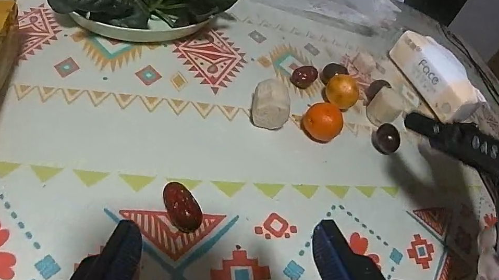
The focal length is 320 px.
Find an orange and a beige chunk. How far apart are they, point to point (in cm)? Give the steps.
Orange: at (322, 121), depth: about 25.2 cm
Beige chunk: at (270, 102), depth: about 24.1 cm
Gap across the image: about 4.6 cm
Depth gap = 25.2 - 24.1 = 1.1 cm
Distance = sqrt(gap across the image^2 + depth gap^2) = sqrt(4.6^2 + 1.1^2) = 4.7 cm
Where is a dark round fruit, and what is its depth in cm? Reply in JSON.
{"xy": [386, 137], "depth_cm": 27.6}
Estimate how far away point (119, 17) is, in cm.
25.7
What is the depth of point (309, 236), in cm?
21.1
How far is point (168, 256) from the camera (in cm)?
17.6
